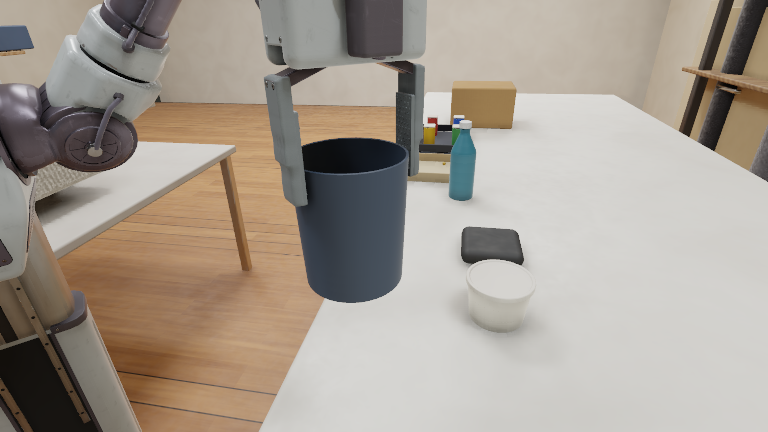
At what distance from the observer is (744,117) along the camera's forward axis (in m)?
2.40

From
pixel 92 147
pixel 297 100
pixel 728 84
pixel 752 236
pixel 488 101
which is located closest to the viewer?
pixel 92 147

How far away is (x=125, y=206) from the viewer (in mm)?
1500

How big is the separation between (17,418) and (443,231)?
91.2cm

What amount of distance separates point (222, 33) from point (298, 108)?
1775 mm

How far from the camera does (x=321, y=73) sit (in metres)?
6.76

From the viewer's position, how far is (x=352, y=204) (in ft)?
0.99

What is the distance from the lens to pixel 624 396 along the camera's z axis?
22.20 inches

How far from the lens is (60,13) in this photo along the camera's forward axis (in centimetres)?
540.3

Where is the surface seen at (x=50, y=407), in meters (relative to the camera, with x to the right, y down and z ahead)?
(-0.627, 0.360, 0.761)

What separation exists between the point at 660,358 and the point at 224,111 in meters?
7.05

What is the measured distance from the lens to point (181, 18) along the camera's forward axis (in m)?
6.77

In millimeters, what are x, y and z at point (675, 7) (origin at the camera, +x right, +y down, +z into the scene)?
(3652, -2612, 5072)

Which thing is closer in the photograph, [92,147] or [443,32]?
[92,147]

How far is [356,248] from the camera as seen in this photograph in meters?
0.32

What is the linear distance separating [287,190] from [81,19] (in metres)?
7.37

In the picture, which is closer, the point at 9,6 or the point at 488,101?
the point at 488,101

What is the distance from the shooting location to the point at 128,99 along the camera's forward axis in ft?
1.60

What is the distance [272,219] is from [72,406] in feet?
7.77

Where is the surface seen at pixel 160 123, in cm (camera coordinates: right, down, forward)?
(-331.3, -137.1, 600.1)

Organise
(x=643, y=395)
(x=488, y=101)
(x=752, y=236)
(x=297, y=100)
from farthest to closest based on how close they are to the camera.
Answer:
1. (x=297, y=100)
2. (x=488, y=101)
3. (x=752, y=236)
4. (x=643, y=395)

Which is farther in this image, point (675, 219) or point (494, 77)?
point (494, 77)

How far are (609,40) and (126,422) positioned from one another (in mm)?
6896
